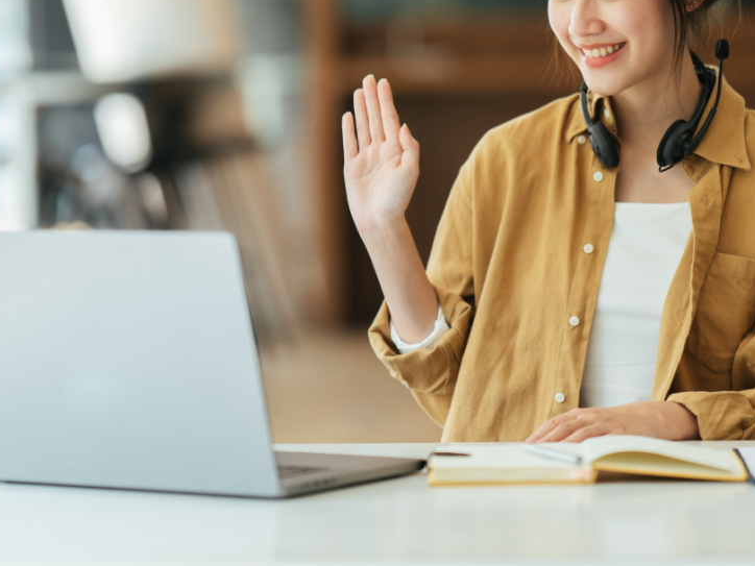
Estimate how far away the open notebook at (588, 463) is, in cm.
301.3
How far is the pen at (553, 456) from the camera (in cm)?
305.1
